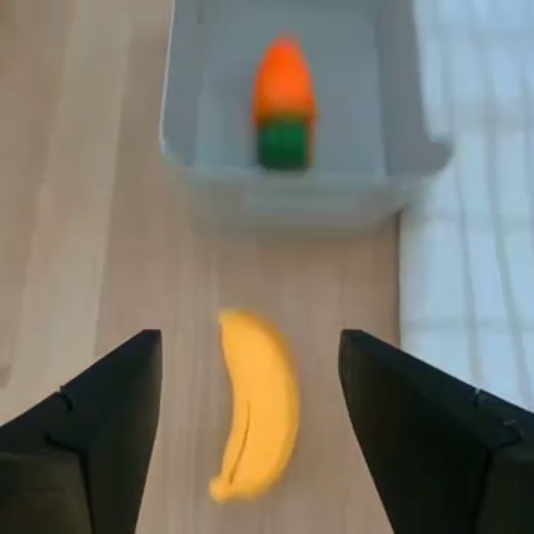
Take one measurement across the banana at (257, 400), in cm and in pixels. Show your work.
Real size ~ 8.7 cm
Endpoints: (251, 498), (262, 319)
Apparent size = sqrt((262 - 251)**2 + (498 - 319)**2) = 179 px
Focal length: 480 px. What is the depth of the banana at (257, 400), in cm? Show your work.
Distance from the camera = focal length * real size / apparent size = 480 * 8.7 / 179 = 23.3 cm
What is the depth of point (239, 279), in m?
0.284
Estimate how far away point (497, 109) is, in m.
0.292
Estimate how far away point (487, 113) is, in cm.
29.2
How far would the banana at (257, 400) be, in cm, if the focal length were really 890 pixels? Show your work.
Distance from the camera = focal length * real size / apparent size = 890 * 8.7 / 179 = 43.3 cm
